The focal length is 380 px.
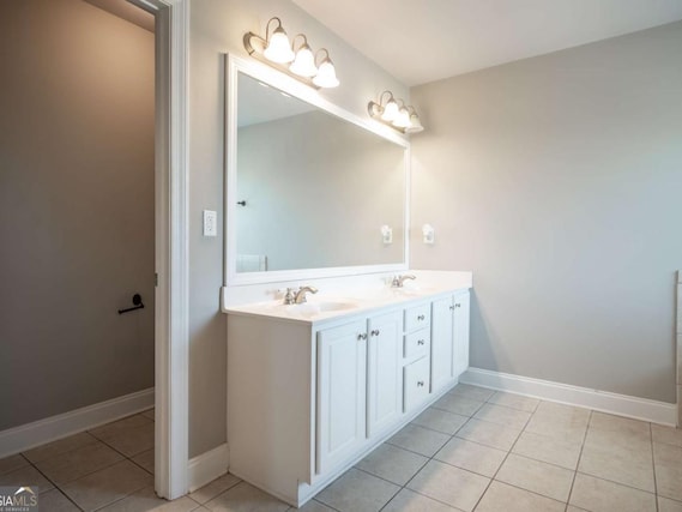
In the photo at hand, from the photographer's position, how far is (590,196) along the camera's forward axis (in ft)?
8.42

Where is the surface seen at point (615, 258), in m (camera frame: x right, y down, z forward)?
(1.83, 0.02, 2.49)

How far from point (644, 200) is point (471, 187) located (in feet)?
3.62

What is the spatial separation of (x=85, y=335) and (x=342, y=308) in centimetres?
157

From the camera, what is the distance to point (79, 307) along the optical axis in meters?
2.26

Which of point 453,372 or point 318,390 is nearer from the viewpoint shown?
point 318,390

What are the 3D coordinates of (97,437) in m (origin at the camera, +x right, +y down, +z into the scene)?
(-1.38, 1.03, 2.16)

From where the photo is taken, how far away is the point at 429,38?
2.51 m

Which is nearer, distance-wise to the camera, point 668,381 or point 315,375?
point 315,375

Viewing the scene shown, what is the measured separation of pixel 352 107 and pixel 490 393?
2.36 meters

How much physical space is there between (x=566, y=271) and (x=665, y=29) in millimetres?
1620

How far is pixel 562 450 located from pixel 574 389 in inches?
29.7

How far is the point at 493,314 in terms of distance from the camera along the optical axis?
9.68 feet

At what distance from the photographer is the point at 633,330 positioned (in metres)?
2.45

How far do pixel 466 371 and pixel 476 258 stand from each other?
3.03ft

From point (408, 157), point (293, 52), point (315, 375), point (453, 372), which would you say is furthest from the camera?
point (408, 157)

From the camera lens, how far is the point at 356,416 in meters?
1.78

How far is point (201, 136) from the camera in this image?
1722mm

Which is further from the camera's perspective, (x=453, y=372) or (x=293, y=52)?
(x=453, y=372)

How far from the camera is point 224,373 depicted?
1.84 m

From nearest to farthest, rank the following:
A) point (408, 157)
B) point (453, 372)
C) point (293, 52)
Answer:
point (293, 52) < point (453, 372) < point (408, 157)

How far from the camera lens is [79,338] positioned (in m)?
2.26

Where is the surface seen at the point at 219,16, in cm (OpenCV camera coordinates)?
(-57, -113, 178)
